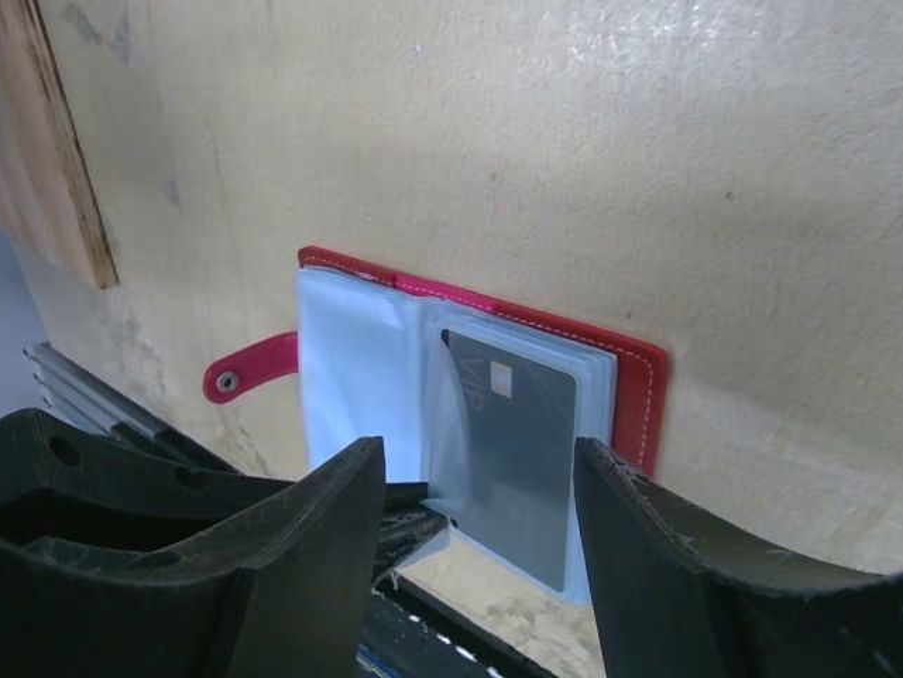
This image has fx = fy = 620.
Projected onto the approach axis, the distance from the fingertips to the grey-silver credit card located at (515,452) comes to 3.1 cm.
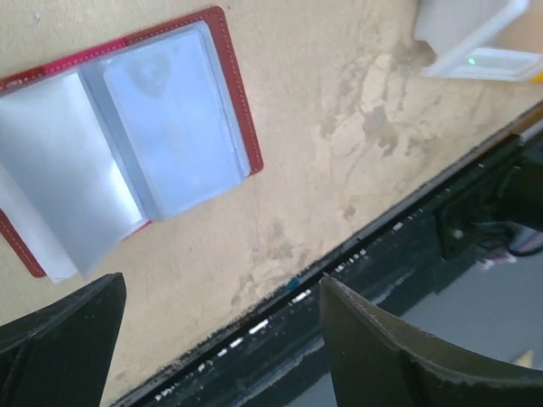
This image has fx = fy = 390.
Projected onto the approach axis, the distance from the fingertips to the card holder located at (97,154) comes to 8.7 cm.
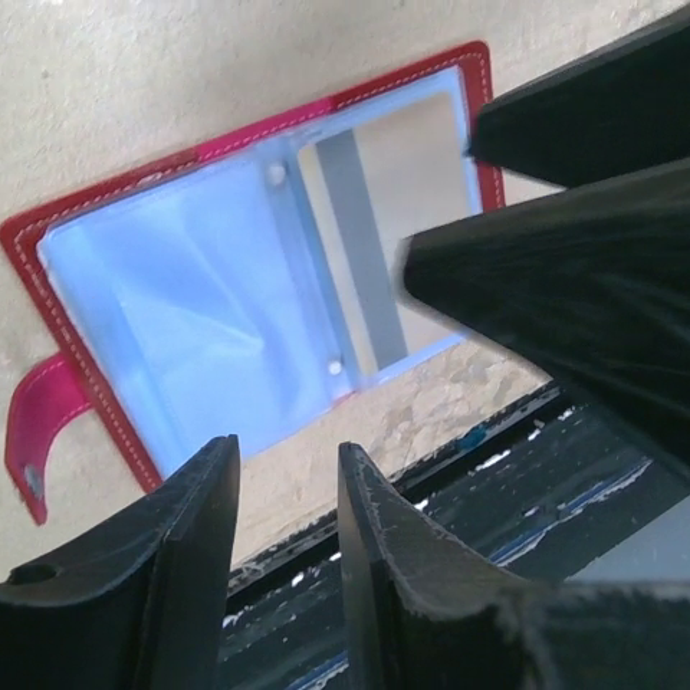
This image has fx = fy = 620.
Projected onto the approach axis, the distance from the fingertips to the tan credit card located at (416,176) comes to 10.1 cm.
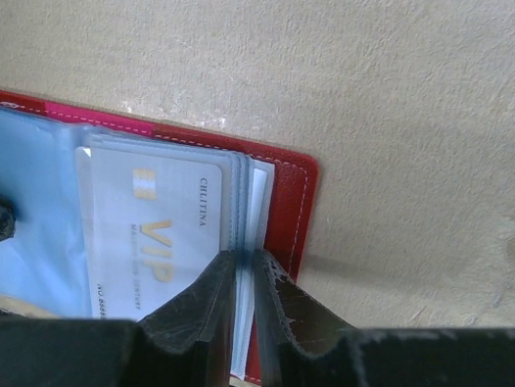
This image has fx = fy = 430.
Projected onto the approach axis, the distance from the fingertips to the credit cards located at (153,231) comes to 1.4 cm.
